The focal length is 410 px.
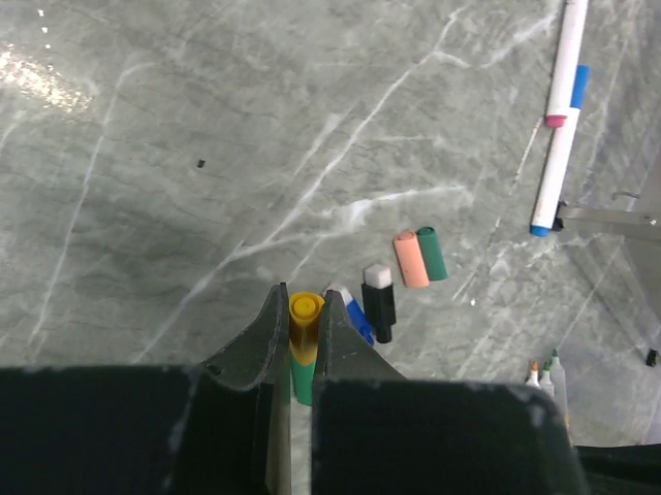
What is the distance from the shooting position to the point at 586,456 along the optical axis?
0.275 m

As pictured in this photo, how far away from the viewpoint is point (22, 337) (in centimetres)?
12.8

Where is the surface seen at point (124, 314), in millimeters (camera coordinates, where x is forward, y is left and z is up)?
(144, 73, -23)

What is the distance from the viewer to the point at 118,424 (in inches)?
1.22

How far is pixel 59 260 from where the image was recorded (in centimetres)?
13.0

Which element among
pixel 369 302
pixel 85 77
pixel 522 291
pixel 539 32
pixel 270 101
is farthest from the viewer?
pixel 522 291

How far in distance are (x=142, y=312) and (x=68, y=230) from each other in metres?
0.038

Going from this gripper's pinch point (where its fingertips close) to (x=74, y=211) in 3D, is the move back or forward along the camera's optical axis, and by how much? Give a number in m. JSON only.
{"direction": "back", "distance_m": 0.020}

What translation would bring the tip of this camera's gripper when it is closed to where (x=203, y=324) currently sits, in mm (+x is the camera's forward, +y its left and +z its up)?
(13, 44, -12)

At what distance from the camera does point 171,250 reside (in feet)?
0.491

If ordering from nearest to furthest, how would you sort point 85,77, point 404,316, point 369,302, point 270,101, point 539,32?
point 85,77 < point 270,101 < point 369,302 < point 404,316 < point 539,32

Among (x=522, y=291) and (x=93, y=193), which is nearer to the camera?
(x=93, y=193)

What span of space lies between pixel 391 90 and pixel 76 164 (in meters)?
0.140

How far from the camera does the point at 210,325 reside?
0.537 feet

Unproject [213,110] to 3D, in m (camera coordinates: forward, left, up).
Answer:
(0.149, 0.043, 0.052)

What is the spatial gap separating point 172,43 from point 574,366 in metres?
0.430

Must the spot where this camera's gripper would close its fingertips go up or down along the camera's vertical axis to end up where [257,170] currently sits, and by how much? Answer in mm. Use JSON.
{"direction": "up", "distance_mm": 50}

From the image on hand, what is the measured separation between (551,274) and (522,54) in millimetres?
172

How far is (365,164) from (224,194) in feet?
0.235

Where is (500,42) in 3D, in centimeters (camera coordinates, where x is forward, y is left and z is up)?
(23.6, -10.1, 12.3)

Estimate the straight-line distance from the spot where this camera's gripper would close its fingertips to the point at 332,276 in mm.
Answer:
47

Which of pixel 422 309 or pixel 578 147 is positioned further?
pixel 578 147

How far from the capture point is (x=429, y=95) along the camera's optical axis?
211mm

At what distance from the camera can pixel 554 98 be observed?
271 millimetres

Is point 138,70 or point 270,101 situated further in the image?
point 270,101

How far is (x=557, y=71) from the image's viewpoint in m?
0.270
